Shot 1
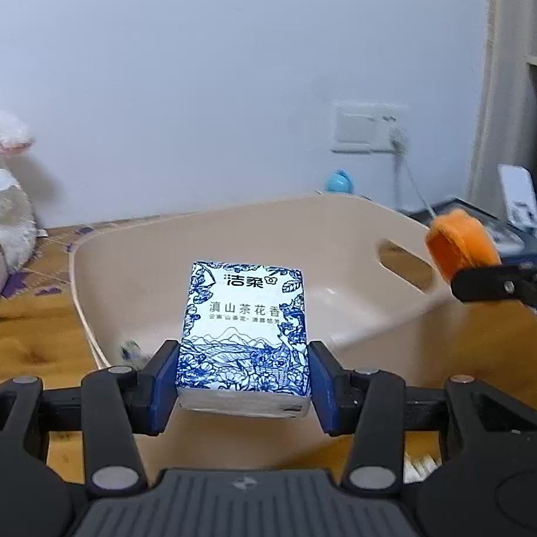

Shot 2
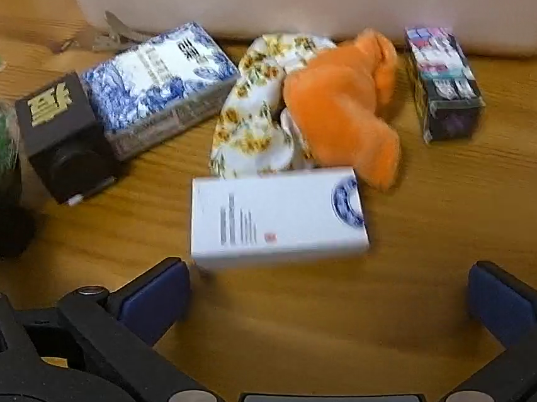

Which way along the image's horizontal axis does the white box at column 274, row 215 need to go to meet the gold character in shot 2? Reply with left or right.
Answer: left
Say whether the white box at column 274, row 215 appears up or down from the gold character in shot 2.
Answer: down
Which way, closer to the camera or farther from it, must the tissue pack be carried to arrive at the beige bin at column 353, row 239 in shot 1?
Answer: farther
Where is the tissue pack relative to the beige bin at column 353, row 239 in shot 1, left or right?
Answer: left
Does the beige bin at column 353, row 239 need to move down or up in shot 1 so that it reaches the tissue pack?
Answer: down
